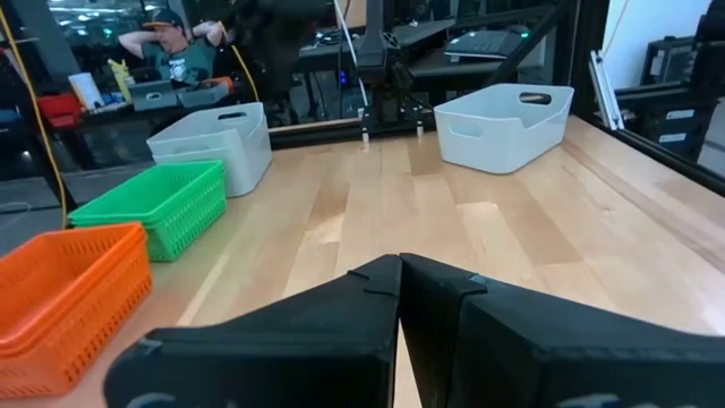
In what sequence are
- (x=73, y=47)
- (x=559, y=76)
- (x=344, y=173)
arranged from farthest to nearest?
(x=73, y=47) > (x=559, y=76) > (x=344, y=173)

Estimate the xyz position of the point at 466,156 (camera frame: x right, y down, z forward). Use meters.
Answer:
(0.147, -0.072, 0.537)

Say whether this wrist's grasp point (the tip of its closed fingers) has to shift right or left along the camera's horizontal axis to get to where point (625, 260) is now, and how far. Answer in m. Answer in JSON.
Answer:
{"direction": "right", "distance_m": 0.223}

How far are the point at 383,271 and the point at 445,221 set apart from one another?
35.8 cm

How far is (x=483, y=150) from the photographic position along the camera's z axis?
0.504 m

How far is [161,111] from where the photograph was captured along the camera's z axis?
1.644 metres

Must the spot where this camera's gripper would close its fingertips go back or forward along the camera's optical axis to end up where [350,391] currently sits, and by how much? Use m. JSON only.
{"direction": "back", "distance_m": 0.074}

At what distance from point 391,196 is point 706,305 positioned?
33.1 cm

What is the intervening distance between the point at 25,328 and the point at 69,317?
0.096ft

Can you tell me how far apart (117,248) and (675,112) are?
854 millimetres

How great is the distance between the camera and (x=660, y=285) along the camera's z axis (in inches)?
11.57

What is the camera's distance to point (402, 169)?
22.67 inches

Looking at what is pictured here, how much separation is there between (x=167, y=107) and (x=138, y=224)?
4.961 ft

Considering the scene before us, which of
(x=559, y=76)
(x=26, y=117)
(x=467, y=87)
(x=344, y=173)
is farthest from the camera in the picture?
(x=26, y=117)

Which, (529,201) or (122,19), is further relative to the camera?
(122,19)

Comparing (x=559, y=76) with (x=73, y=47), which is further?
(x=73, y=47)

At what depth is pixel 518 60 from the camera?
0.652 metres

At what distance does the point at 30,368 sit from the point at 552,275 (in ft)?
1.370

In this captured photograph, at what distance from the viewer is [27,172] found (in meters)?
2.550

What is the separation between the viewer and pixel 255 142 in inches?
23.87

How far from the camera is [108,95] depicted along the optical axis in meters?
1.770

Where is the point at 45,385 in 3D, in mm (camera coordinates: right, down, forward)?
(-245, 138, 278)

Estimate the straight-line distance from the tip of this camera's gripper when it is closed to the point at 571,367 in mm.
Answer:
76

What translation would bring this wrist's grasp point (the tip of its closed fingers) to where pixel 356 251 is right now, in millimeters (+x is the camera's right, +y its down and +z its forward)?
(-20, 30, 292)

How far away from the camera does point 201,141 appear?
0.536 m

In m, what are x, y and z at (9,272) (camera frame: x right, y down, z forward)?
(-0.346, 0.064, 0.352)

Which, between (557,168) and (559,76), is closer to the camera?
(557,168)
